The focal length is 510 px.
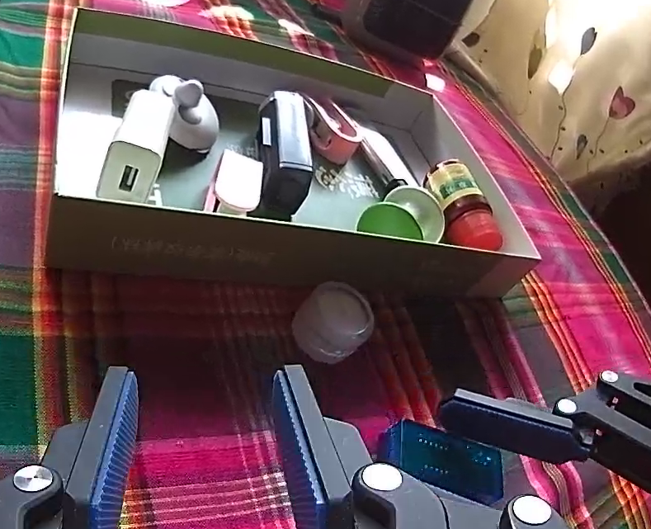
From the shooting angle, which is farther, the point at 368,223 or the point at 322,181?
the point at 322,181

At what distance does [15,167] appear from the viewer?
176 mm

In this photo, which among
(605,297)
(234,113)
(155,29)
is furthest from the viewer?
(605,297)

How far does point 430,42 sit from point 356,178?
0.263m

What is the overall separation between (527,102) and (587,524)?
60.9 cm

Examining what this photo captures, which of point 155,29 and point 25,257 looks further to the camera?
point 155,29

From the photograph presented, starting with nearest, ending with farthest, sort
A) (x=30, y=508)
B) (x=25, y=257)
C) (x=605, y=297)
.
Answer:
(x=30, y=508) → (x=25, y=257) → (x=605, y=297)

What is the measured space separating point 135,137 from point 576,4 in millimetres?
679

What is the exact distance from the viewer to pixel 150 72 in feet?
0.842

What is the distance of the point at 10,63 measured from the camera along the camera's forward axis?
0.698 ft

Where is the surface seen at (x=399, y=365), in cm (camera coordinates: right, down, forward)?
(3.2, 4.2, 21.1)

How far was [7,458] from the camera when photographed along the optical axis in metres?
0.114

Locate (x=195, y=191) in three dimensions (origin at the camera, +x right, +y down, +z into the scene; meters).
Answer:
(-0.056, -0.032, 0.216)

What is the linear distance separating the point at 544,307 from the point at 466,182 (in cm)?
9.7

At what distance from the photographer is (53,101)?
21.2 cm

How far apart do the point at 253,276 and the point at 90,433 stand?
11.3 cm

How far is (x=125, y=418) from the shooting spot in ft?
0.316

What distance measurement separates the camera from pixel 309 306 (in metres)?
0.186

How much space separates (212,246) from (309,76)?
16.8cm

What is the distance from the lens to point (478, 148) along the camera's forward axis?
0.425 m

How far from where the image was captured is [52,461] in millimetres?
76

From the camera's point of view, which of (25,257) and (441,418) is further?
(441,418)

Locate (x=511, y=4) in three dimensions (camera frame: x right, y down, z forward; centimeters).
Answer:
(29.5, -36.7, 64.5)
